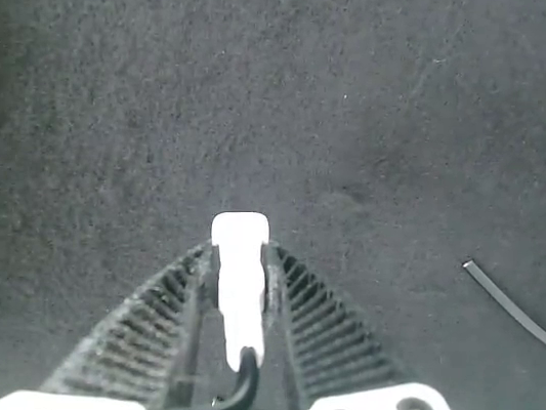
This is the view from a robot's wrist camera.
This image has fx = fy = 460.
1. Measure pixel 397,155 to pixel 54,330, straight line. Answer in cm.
17.2 centimeters
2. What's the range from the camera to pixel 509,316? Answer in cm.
21.4 centimeters
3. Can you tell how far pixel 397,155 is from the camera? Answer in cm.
19.1 centimeters
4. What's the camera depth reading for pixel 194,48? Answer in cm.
17.8 centimeters
